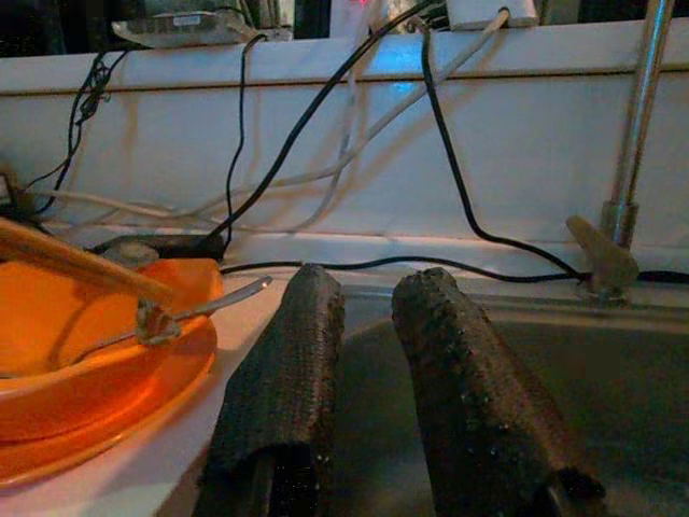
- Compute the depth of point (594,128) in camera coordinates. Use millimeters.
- 393 millimeters
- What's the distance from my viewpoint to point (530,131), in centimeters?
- 40.5 centimeters
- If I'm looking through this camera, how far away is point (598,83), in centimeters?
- 38.2 centimeters
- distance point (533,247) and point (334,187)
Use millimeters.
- 207 millimeters
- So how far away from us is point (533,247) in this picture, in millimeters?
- 407 millimeters
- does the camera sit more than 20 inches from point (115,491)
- nope
